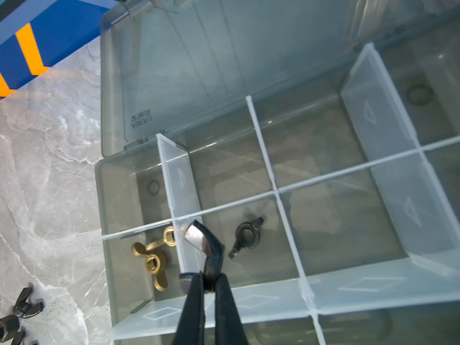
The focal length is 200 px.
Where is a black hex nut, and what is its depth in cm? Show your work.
Location: (7, 326)
Opposite edges: (1, 318), (11, 338)
Apparent size = sqrt((11 - 1)^2 + (338 - 318)^2) = 22 px
True size: about 2.7 cm
Distance from the camera = focal length * true size / apparent size = 200 * 2.7 / 22 = 24.5 cm
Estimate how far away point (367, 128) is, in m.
0.14
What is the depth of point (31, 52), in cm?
28.4
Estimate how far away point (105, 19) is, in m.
0.27
